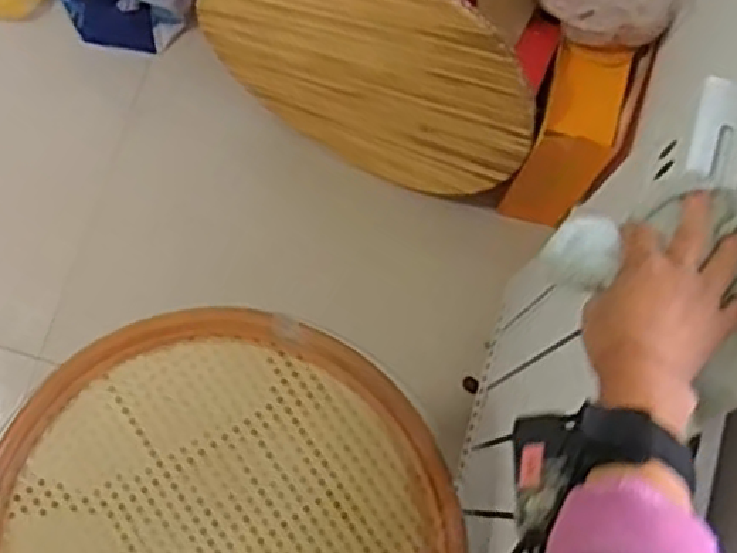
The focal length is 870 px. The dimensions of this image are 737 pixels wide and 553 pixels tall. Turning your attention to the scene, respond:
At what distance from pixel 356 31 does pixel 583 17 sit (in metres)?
0.284

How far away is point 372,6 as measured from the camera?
1.043m

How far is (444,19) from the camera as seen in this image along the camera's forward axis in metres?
1.027

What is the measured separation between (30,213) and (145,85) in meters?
0.310

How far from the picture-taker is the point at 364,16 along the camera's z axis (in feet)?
3.501

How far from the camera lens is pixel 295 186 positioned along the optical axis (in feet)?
4.792

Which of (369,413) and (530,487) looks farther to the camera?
(369,413)

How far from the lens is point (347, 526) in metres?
0.816

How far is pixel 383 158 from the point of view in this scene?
1.357 m

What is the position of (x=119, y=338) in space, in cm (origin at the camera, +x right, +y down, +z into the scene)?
(-24.6, 6.1, 84.2)

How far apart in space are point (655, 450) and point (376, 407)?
0.434m

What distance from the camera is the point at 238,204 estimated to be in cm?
146.1

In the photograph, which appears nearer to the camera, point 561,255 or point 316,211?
point 561,255

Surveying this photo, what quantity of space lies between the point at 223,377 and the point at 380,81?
517mm

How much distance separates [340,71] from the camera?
46.94 inches

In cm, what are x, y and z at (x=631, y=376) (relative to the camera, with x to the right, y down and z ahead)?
(13.7, 5.3, 47.3)

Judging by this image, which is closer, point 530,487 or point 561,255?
point 530,487

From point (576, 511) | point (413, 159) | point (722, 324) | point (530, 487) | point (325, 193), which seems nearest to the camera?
point (576, 511)

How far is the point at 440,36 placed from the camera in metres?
1.056

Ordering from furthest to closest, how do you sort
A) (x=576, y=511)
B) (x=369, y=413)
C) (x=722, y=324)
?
(x=369, y=413) → (x=722, y=324) → (x=576, y=511)

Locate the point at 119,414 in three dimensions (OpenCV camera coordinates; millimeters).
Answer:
(-242, 134, 826)

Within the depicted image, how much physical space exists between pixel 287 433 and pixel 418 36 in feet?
1.698

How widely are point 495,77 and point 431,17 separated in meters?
0.119
